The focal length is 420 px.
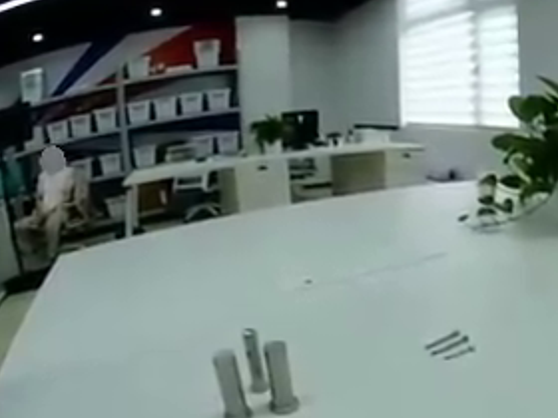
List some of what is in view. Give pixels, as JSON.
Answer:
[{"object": "pins", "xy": [260, 373]}]

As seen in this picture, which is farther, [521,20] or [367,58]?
[367,58]

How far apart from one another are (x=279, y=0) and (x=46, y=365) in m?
5.745

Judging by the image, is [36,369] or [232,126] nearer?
[36,369]

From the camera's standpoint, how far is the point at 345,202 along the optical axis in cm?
121.9

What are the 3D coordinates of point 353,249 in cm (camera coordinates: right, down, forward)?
(13.7, 7.4, 76.3)

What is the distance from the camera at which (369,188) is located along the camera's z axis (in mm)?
3733

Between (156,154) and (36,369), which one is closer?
(36,369)

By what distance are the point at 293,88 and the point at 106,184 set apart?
8.854 feet

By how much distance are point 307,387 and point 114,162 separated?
5156 mm

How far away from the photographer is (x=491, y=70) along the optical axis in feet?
10.090

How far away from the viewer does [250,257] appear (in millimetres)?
783

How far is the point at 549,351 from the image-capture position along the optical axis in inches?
14.13

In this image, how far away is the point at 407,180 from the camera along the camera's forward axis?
3465mm

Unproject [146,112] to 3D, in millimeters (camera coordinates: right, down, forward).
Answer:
(-1676, -1261, 5051)

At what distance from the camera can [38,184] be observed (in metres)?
4.018

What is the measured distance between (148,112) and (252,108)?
1.331 metres

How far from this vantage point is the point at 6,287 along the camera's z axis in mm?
3282
